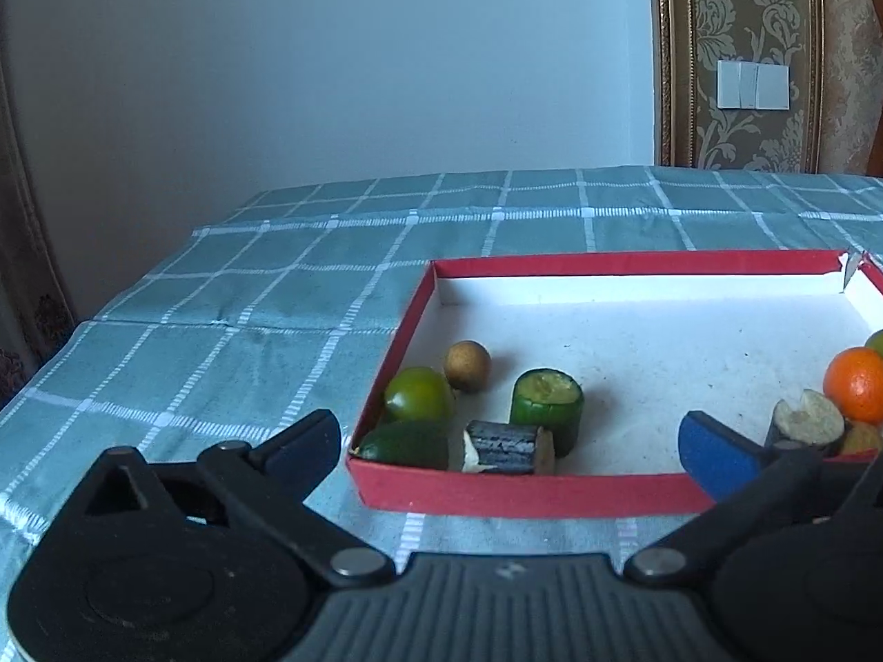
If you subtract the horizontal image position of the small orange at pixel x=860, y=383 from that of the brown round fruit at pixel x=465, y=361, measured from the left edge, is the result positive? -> no
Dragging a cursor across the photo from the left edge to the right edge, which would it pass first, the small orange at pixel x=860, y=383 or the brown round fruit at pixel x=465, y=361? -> the brown round fruit
